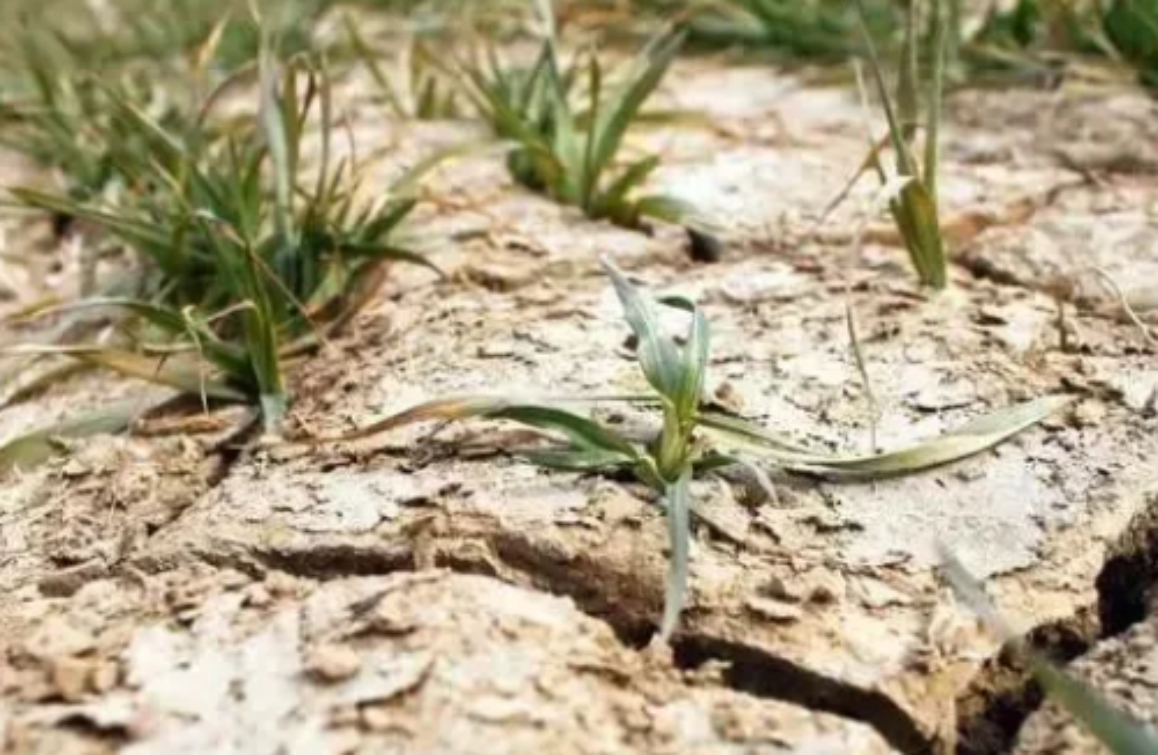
the green grass sprout @ [695, 429] vs the green leaf @ [899, 457] (larger): green grass sprout
Euclidean distance the green leaf @ [899, 457] to the green grass sprout @ [695, 429] (centimeters): 5.4
